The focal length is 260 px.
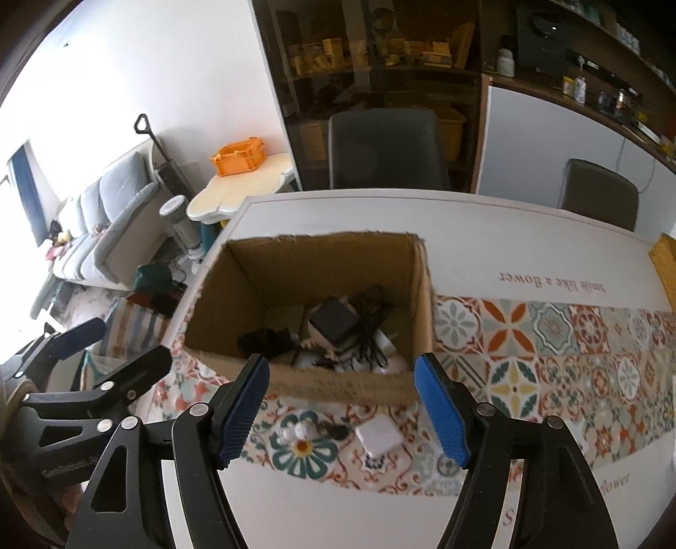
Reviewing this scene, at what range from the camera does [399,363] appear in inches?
11.29

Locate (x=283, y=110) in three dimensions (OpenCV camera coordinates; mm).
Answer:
(-250, -775, 904)

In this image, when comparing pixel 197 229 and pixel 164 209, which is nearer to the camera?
pixel 164 209

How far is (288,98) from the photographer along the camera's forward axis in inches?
34.68

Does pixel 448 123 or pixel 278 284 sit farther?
pixel 448 123

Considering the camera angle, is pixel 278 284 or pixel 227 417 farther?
pixel 278 284

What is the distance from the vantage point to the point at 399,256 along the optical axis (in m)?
0.28

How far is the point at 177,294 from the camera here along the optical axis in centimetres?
49.7

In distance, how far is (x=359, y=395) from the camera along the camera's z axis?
24.6 centimetres

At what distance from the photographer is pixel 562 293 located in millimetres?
341

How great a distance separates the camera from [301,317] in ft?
1.25

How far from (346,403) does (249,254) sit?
221 millimetres

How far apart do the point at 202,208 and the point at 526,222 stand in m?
1.37

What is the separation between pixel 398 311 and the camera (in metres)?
0.36

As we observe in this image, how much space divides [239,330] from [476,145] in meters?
1.13

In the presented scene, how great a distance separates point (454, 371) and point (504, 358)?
8.0cm

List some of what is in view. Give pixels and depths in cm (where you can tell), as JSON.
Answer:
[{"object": "desk", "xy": [338, 515]}, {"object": "box", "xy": [338, 387], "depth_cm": 21.7}]

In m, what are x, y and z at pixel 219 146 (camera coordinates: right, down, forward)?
(-0.812, -0.956, 1.398)
